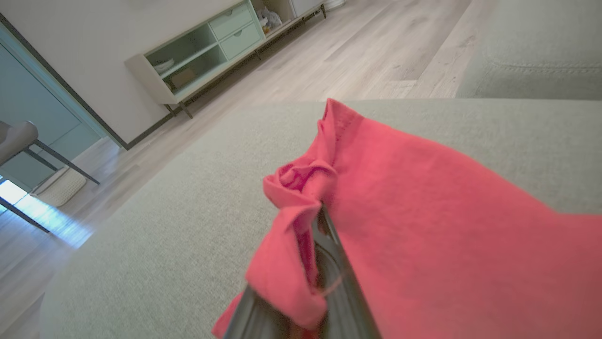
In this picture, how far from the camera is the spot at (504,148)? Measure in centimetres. The depth is 17 cm.
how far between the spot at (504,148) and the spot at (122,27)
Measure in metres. Close to 2.20 m.
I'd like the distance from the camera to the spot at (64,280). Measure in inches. Somewhere near 11 in.
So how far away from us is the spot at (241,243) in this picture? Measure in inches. Approximately 8 in.
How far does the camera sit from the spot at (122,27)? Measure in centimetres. Roughly 151 cm.
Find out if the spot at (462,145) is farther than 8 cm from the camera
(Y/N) Y.
